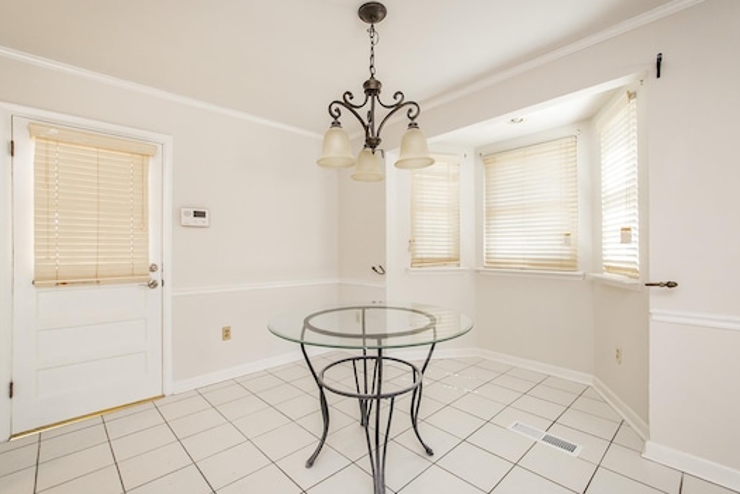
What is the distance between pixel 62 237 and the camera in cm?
237

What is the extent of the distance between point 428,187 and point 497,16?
179cm

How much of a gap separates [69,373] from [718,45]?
446 centimetres

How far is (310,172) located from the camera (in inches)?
147

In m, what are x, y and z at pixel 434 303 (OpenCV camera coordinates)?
(0.70, 0.61, 3.44)

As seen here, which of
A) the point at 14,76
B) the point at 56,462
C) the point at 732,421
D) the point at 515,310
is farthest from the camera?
the point at 515,310

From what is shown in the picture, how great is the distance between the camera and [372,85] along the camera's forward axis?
1.78 metres

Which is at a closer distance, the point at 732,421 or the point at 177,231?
the point at 732,421

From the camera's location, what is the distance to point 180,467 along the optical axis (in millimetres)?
1815

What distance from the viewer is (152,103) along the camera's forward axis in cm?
275

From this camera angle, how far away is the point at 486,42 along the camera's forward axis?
6.94 ft

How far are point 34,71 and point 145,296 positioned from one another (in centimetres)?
171

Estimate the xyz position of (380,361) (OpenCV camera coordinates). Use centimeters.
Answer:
(6, 57, 160)

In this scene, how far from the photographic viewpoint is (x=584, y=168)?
285cm

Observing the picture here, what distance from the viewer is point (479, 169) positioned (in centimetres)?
360

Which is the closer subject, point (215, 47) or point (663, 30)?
point (663, 30)

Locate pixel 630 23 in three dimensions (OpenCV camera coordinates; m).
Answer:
(1.53, -1.30, 1.88)

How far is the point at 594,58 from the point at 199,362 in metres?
3.80

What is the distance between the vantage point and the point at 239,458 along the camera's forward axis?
6.21 feet

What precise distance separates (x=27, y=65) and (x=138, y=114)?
0.62 metres

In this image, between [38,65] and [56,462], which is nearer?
[56,462]

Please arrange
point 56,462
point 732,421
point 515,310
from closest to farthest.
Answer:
point 732,421, point 56,462, point 515,310

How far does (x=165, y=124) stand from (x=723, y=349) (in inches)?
160
